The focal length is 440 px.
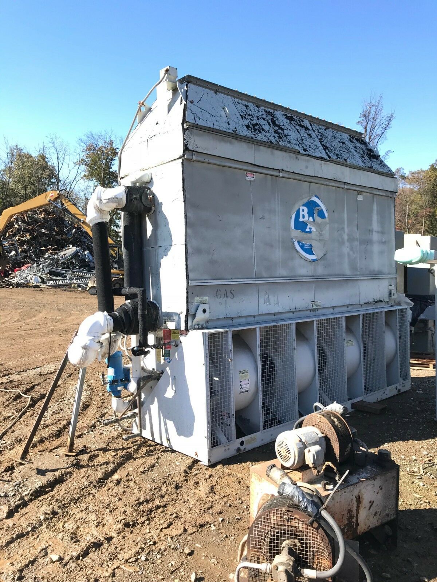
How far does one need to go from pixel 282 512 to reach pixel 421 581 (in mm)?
1170

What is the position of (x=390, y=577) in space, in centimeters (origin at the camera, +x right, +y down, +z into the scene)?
(107, 177, 273)

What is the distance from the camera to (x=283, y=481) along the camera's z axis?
2412mm

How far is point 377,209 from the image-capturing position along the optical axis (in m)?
6.61

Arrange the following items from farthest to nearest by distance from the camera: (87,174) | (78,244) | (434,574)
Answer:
(87,174)
(78,244)
(434,574)

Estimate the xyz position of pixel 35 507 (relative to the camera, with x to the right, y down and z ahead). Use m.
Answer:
(-1.49, 1.76, 3.59)

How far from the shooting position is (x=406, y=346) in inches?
264

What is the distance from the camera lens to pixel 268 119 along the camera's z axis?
17.4ft

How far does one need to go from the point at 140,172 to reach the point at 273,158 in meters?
1.53

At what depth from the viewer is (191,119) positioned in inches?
171

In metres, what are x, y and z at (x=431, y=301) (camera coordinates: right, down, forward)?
(4.43, 0.21, 9.17)

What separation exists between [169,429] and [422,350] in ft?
20.4

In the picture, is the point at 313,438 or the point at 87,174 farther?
the point at 87,174

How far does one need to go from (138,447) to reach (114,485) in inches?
31.4

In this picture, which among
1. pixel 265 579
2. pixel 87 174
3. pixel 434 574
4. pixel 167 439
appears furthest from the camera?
pixel 87 174

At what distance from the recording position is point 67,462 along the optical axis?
4301mm

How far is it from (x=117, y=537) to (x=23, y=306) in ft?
41.3

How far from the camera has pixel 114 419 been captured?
464 cm

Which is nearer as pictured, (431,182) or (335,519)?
(335,519)

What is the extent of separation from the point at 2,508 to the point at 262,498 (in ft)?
7.49

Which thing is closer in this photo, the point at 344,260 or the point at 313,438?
the point at 313,438

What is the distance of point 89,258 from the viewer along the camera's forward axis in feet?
67.7

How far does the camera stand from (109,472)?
412 centimetres
